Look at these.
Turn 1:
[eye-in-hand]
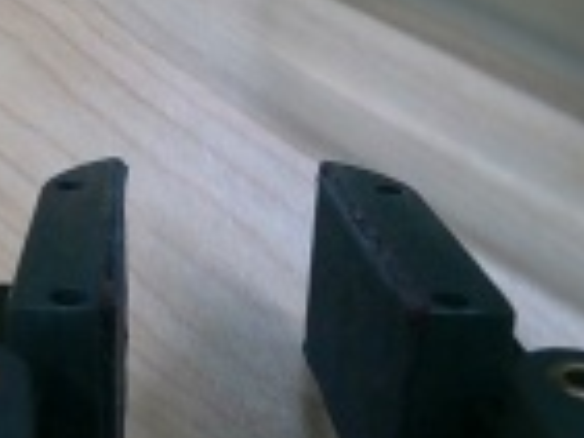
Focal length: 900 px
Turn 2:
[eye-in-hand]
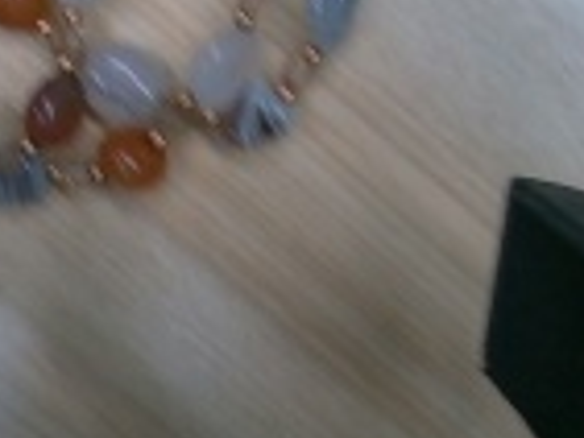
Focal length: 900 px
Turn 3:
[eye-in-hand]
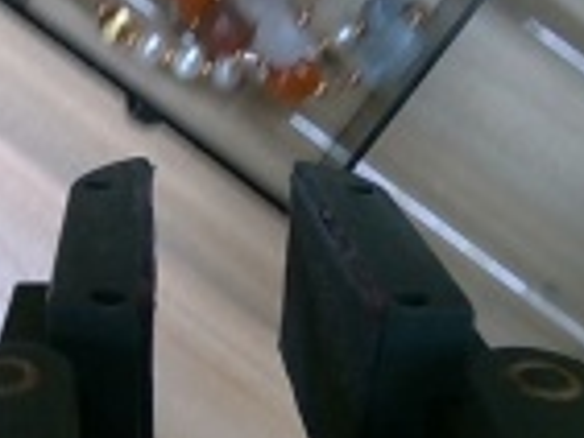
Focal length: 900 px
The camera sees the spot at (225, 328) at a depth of 167 mm.
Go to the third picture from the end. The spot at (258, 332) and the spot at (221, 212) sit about 19 mm from each other.
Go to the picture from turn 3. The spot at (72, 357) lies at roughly 74 mm from the camera.
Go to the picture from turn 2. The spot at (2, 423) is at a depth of 118 mm.
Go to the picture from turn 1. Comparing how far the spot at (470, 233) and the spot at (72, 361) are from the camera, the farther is the spot at (470, 233).
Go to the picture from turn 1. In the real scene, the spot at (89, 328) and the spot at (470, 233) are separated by 67 mm, point to point.
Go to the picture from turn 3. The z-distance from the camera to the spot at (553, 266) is 171 mm.
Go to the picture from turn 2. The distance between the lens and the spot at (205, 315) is 120 mm.
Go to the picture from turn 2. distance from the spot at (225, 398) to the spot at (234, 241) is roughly 21 mm
